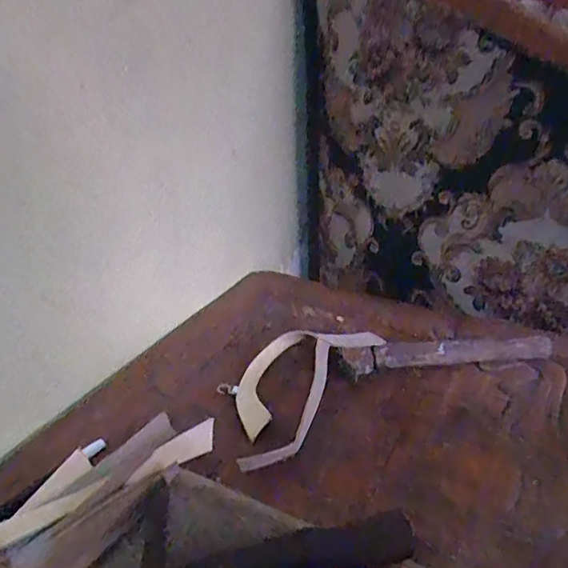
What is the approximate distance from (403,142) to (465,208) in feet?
0.344

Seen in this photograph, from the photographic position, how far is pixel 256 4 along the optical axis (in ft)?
2.451

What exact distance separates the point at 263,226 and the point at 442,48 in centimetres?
37.4

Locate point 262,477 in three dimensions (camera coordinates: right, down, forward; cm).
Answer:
(-1.6, 14.8, 41.9)

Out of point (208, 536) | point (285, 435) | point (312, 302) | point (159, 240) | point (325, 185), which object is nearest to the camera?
point (208, 536)

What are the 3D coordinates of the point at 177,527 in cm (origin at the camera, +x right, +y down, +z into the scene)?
(-7.0, 15.9, 35.9)

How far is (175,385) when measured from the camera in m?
0.529

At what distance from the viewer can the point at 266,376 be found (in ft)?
1.725

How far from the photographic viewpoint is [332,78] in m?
0.691

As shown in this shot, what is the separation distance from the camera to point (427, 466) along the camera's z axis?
1.430 ft

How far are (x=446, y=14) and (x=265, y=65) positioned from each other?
29.9 centimetres

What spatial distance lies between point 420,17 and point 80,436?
531 millimetres

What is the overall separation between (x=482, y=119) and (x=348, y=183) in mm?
196

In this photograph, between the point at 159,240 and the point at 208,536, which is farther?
the point at 159,240

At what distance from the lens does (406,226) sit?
27.20 inches

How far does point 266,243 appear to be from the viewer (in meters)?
0.864

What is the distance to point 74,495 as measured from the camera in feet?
1.232

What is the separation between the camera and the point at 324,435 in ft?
1.523

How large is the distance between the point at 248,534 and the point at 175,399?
17.9cm

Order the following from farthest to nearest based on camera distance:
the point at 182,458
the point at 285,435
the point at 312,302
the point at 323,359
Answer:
1. the point at 312,302
2. the point at 323,359
3. the point at 285,435
4. the point at 182,458

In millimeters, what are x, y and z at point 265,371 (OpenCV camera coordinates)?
(-18, 85, 530)

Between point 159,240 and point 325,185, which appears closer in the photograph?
point 159,240

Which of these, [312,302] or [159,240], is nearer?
[159,240]
